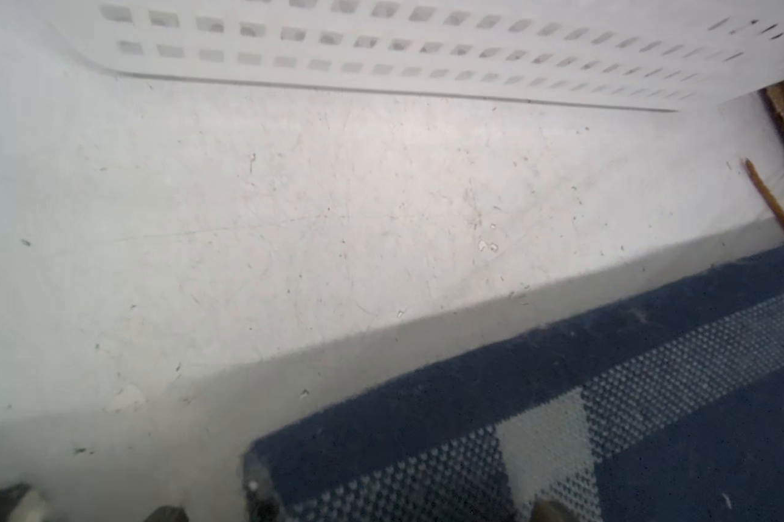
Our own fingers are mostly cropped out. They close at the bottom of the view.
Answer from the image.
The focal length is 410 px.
How far is the white perforated basket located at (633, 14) from the end of the gripper fingers? Tell me briefly.
Distance is 5.9 in.
